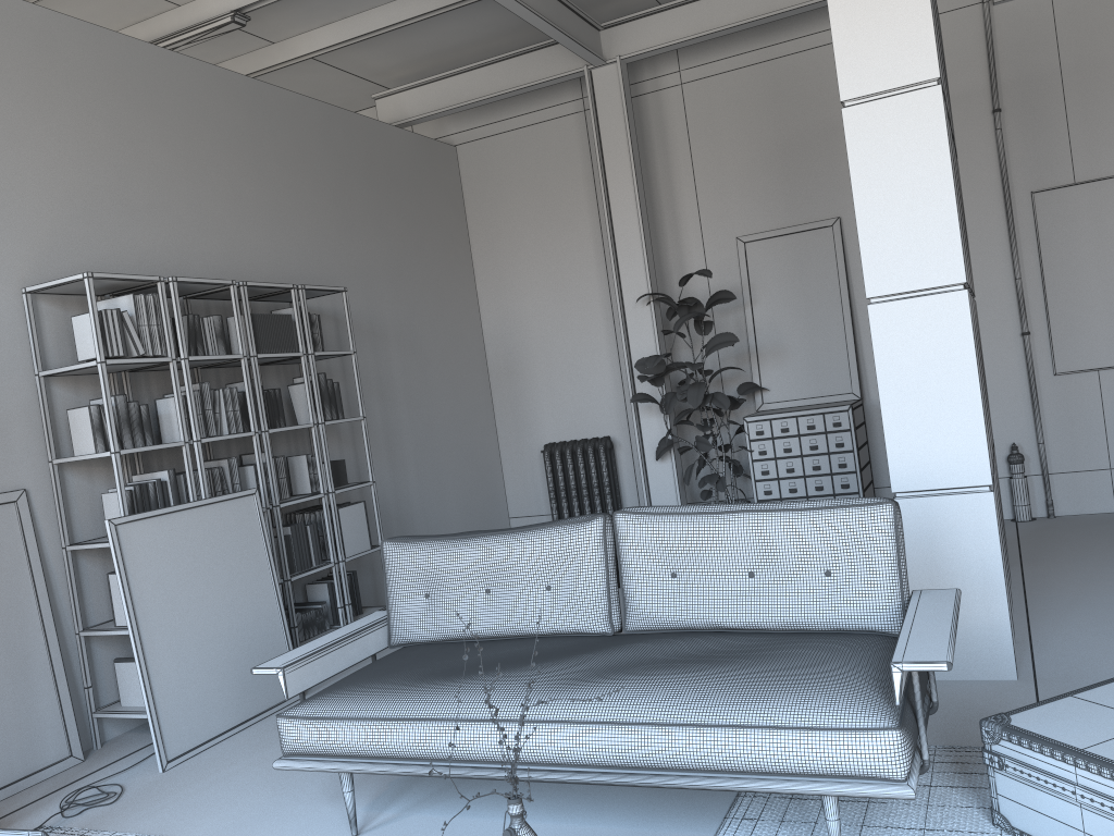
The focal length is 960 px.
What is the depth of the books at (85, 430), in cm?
460.8
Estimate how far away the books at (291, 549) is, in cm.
564.1
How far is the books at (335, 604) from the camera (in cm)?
601.8
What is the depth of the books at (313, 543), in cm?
579.8
